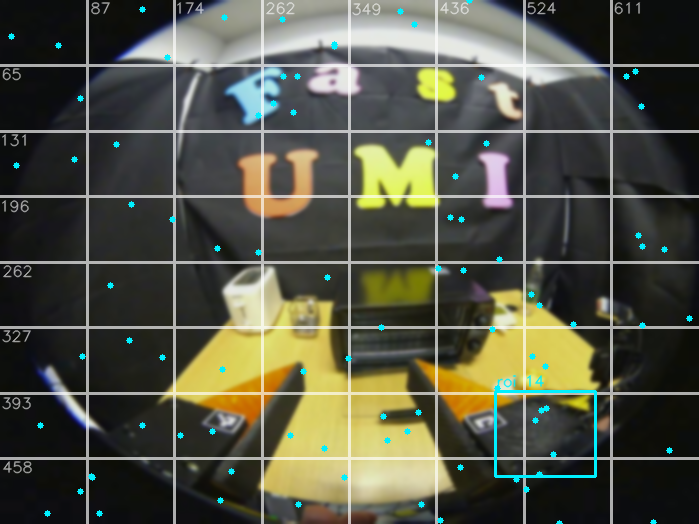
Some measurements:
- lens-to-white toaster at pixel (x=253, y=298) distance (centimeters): 57.4
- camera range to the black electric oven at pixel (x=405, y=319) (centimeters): 58.9
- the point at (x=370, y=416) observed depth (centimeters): 33.3
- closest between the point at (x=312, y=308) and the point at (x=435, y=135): point at (x=312, y=308)
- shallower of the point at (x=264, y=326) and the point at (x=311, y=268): point at (x=264, y=326)
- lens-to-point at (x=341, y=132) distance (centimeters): 77.1
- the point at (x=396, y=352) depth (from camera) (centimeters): 46.7
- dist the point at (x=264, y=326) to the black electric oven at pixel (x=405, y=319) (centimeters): 39.6
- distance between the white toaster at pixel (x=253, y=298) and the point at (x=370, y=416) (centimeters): 43.3
